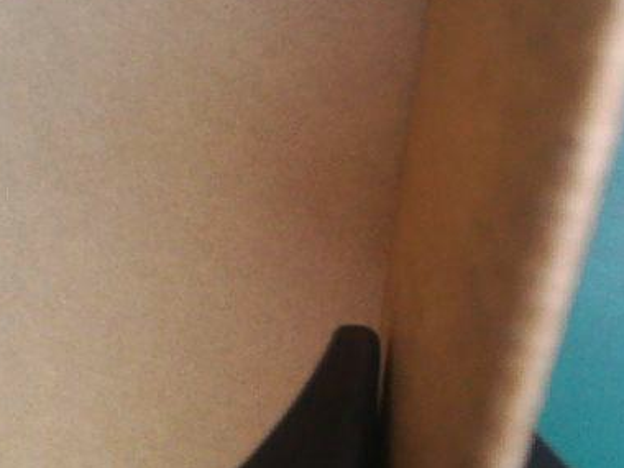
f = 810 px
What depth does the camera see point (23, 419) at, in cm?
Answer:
19
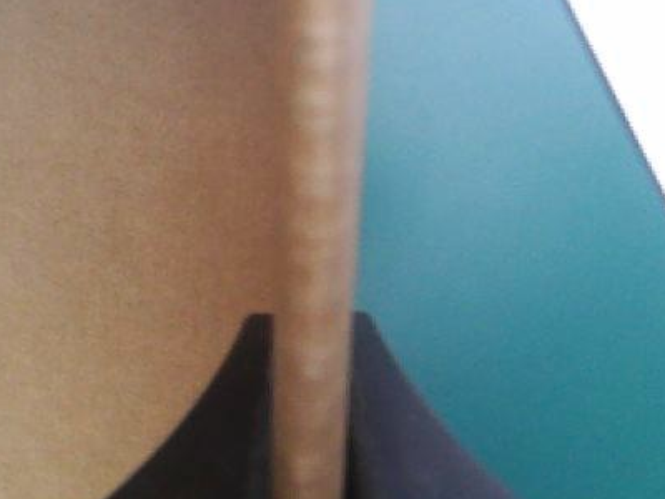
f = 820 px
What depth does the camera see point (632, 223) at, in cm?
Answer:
23
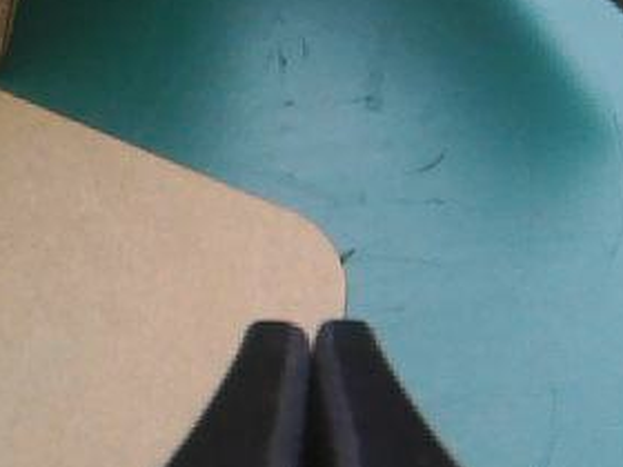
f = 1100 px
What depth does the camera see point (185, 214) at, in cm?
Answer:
24
